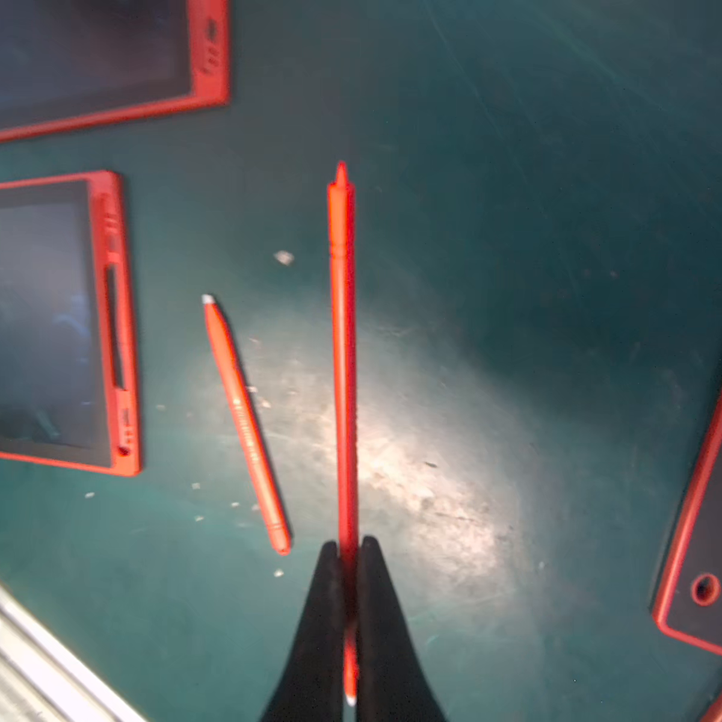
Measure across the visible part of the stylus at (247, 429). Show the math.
Physical span ≈ 11.8 cm
Edge pixels: (207, 294), (285, 554)
Apparent span = √((285 - 207)² + (554 - 294)²) = 271 px
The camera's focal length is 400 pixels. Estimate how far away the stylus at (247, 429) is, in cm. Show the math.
Distance from the camera = focal length × physical span / apparent span = 400 × 11.8 / 271 = 17.4 cm
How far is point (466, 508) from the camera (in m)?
0.164
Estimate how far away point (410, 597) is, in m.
0.176
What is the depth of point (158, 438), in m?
0.206
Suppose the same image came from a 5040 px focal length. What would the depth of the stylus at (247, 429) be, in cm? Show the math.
Distance from the camera = focal length × physical span / apparent span = 5040 × 11.8 / 271 = 219.5 cm
